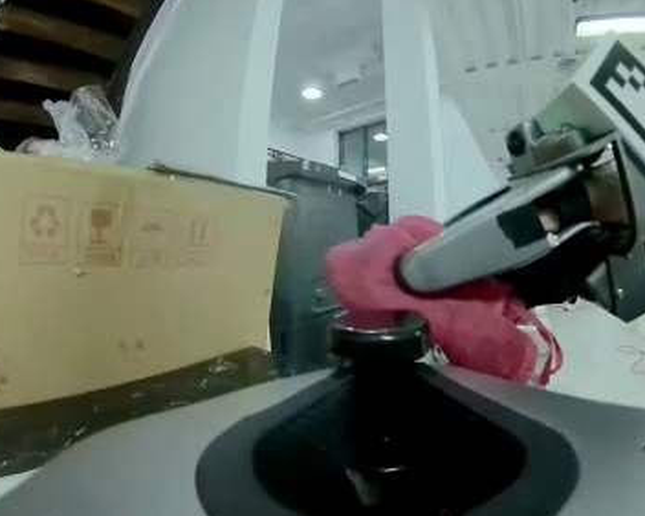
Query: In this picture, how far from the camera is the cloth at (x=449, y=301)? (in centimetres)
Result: about 14.5 cm
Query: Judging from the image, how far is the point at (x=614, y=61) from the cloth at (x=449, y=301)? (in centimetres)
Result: about 16.1 cm
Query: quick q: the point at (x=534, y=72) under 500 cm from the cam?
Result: yes
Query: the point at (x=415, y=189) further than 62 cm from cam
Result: yes
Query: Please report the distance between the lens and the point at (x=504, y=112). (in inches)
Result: about 117.2 in
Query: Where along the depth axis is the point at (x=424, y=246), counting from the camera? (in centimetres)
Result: about 13.3 cm
